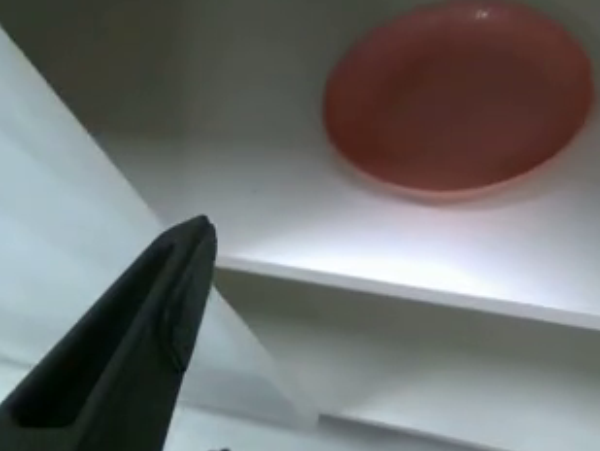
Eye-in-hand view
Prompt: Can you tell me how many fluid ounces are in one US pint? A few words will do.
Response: 16 US fluid ounces

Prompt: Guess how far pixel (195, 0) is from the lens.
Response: roughly 0.509 m

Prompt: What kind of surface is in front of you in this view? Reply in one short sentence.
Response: It is a smooth white shelf with another level below it.

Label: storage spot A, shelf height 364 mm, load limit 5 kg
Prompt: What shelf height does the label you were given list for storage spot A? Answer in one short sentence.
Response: The label lists a shelf height of 364 mm.

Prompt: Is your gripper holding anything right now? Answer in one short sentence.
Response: No, I can't see anything held by the dark gripper finger in view.

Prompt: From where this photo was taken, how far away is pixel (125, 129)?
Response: roughly 0.464 m

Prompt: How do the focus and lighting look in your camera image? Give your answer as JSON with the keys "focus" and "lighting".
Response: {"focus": "soft, slightly blurry", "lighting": "uneven, with a bright patch on the shelf and dimmer areas around it"}

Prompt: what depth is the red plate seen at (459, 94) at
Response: roughly 0.378 m

